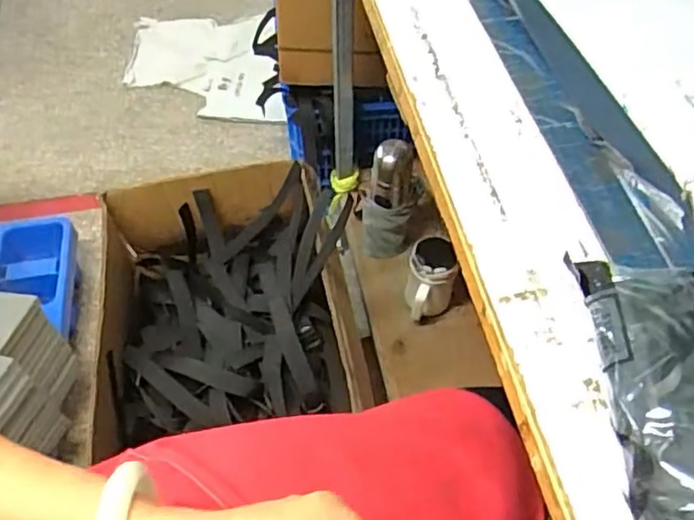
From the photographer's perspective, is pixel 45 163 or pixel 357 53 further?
pixel 45 163

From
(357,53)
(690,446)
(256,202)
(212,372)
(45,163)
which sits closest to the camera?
(690,446)

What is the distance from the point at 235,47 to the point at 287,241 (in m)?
0.901

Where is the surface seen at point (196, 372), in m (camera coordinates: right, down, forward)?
(-0.200, 0.150, 0.837)

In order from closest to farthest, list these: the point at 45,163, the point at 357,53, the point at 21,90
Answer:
the point at 357,53, the point at 45,163, the point at 21,90

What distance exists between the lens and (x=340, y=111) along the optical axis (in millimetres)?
1189

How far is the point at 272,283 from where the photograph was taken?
0.911 metres

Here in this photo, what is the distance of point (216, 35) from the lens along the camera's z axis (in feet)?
5.616

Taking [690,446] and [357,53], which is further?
[357,53]

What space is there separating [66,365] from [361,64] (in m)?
0.711

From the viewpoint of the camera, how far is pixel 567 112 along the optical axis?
1.655 feet

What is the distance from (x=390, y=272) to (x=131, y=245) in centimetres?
43.7

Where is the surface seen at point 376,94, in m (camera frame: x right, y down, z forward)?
(0.054, -0.304, 1.152)

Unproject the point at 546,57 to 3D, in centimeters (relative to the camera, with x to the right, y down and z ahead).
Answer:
(17.8, -18.1, 56.0)

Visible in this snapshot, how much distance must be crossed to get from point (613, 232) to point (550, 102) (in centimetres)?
13.6

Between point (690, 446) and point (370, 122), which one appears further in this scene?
point (370, 122)

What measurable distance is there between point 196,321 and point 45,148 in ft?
2.953

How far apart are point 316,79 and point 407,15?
0.578m

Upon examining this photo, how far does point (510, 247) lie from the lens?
43.4cm

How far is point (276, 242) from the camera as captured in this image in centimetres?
98.4

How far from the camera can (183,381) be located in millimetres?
832

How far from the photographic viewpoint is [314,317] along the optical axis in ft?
2.868

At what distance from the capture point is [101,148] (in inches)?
59.36
